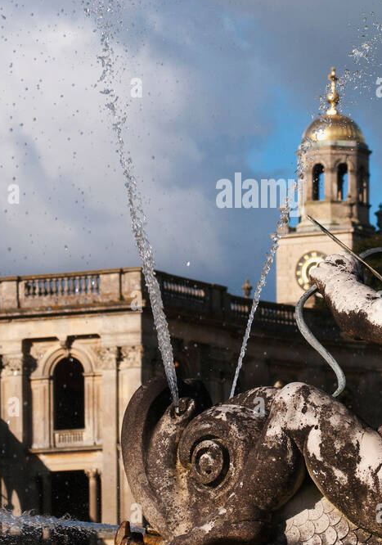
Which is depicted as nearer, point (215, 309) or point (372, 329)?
point (372, 329)

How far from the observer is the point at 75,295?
199ft

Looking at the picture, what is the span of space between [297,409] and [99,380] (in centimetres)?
5399

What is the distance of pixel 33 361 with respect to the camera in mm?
60583

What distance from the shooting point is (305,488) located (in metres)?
6.13

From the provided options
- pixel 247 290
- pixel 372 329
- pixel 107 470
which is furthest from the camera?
pixel 247 290

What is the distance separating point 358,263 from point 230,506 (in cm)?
116

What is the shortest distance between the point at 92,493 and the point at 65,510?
223 cm

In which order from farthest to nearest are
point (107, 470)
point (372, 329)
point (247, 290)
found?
point (247, 290) → point (107, 470) → point (372, 329)

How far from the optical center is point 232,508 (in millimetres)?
6039

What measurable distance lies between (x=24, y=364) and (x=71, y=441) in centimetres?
369

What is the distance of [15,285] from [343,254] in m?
55.0

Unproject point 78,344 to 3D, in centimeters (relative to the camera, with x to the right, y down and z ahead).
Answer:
(-424, 271, 6002)

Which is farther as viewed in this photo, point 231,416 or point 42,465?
point 42,465

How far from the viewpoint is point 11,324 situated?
198 ft

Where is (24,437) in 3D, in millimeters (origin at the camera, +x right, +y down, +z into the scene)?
(-6171, 6131, 59095)

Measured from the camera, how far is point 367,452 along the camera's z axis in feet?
19.3

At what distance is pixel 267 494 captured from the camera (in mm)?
6000

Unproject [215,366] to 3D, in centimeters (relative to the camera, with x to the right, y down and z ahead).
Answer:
(97, 368, 6197)

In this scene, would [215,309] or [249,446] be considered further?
[215,309]

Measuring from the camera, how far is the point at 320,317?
61119 millimetres

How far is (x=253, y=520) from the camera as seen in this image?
6.02 meters

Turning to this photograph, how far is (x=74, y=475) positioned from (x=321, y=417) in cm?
5431
